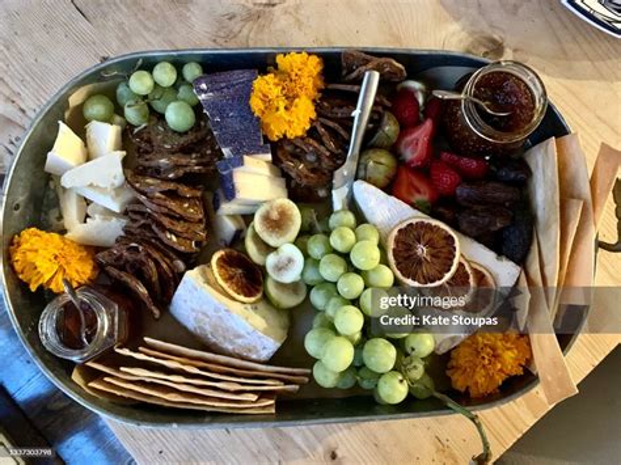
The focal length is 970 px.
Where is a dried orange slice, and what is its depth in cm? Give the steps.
Pixel: (423, 252)
Edge pixels: (388, 242), (459, 261)
Apparent span = √((459 - 388)² + (261 - 242)²) = 73 px
True span ≈ 5.4 cm
Depth = focal length · true span / apparent span = 970 · 5.4 / 73 = 71.8 cm
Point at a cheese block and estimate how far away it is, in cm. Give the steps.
Pixel: (402, 211)
Edge pixels: (354, 193), (518, 277)
Apparent span = √((518 - 354)² + (277 - 193)²) = 184 px
True span ≈ 13.8 cm
Depth = focal length · true span / apparent span = 970 · 13.8 / 184 = 72.8 cm
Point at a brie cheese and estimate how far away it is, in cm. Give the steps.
Pixel: (227, 318)
Edge pixels: (176, 291), (281, 345)
Apparent span = √((281 - 176)² + (345 - 291)²) = 118 px
True span ≈ 8.7 cm
Depth = focal length · true span / apparent span = 970 · 8.7 / 118 = 71.5 cm
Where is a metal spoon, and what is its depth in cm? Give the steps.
Pixel: (468, 97)
Edge pixels: (431, 91), (508, 114)
Apparent span = √((508 - 431)² + (114 - 91)²) = 80 px
True span ≈ 5.9 cm
Depth = focal length · true span / apparent span = 970 · 5.9 / 80 = 71.5 cm
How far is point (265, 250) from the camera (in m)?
0.736
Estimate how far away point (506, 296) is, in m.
0.729
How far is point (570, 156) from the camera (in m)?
0.716
